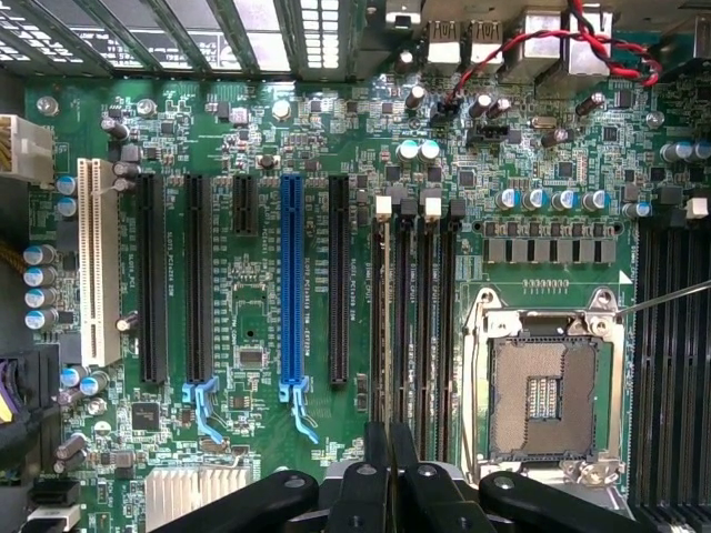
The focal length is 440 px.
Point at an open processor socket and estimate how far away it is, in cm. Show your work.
Location: (547, 389)
Opposite edges: (462, 386), (622, 386)
Apparent size = 622 - 462 = 160 px
True size ~ 7.8 cm
Depth = focal length * true size / apparent size = 440 * 7.8 / 160 = 21.4 cm
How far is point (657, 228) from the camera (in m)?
0.196
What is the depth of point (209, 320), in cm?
19.7
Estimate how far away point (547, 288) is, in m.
0.204
